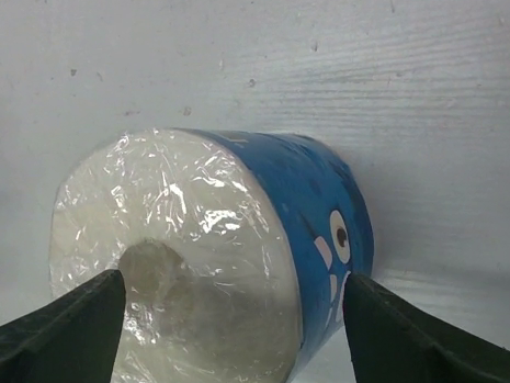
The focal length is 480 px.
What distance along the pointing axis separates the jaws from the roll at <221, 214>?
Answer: 0.5 in along the approach axis.
